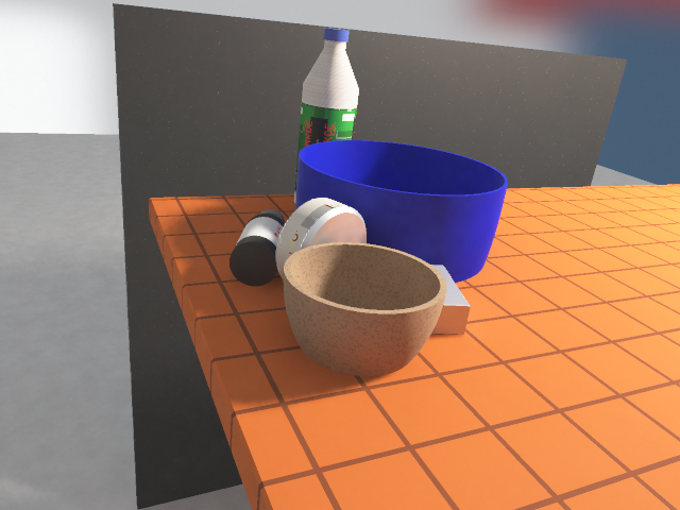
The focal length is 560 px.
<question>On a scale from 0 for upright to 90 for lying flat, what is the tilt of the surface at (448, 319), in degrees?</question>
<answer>0°.</answer>
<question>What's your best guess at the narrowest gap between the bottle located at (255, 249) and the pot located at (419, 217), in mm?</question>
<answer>13 millimetres.</answer>
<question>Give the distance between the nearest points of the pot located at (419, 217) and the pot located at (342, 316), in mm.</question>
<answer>49 millimetres.</answer>
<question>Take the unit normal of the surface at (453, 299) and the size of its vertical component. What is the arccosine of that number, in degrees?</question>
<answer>1°.</answer>
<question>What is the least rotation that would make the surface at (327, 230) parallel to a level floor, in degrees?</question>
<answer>90°.</answer>
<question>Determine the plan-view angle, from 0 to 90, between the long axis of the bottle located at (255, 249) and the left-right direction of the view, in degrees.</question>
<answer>89°.</answer>
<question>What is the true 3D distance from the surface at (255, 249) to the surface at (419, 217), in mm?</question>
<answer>150 millimetres.</answer>
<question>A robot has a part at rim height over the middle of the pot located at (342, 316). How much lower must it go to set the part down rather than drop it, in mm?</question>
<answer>53 millimetres.</answer>
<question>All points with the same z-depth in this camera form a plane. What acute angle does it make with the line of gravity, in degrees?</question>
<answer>23°.</answer>
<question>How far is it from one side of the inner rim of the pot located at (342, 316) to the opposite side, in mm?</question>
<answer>111 millimetres.</answer>
